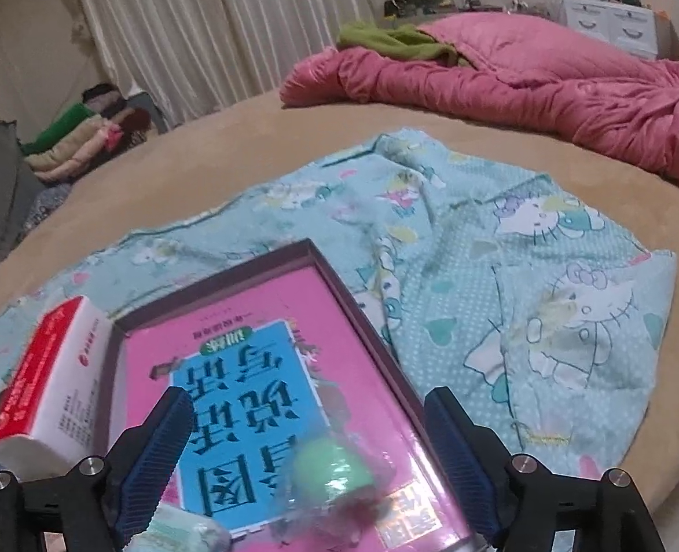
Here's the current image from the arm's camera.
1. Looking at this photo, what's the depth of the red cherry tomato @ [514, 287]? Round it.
Not visible
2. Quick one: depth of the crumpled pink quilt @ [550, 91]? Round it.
About 46 centimetres
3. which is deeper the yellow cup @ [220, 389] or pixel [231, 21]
No yellow cup in this image
